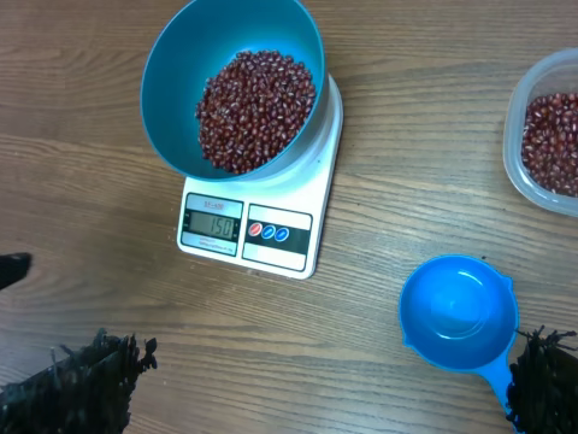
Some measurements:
1. 6 centimeters wide hole, the small blue scoop near 459,314 pass or not
a: No
b: Yes
a
2. Looking at this photo, is the small blue scoop near 459,314 or the scale near 251,221 farther from where the picture was taken?
a: the small blue scoop
b: the scale
b
